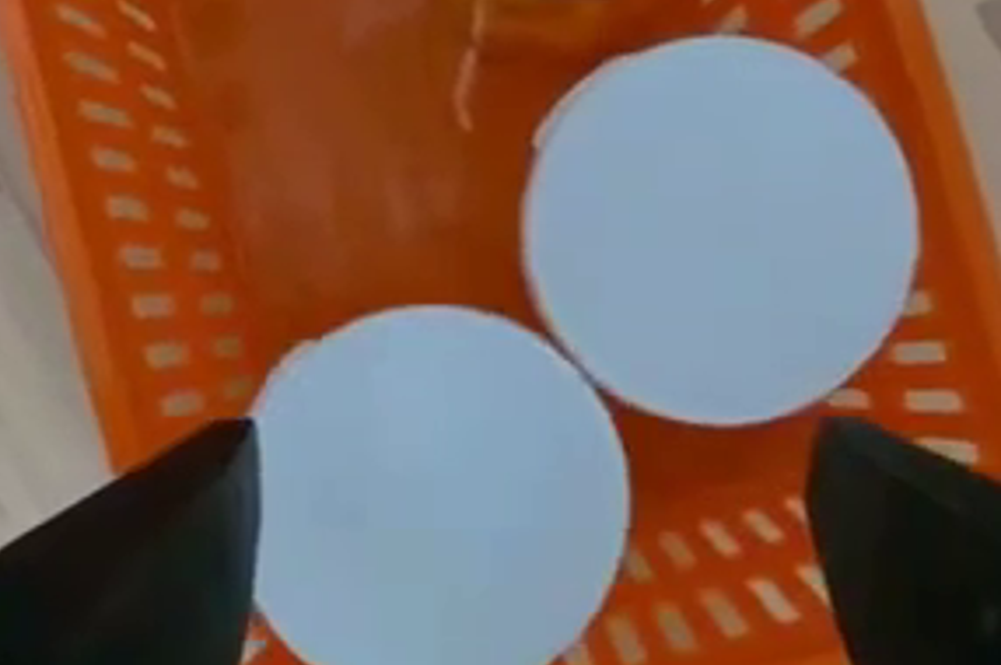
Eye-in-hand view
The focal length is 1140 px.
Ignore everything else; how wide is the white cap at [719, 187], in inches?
1.8 in
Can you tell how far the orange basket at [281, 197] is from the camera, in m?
0.198 m
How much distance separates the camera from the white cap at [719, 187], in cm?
13.0 cm
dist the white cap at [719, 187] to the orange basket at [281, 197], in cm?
9.1 cm
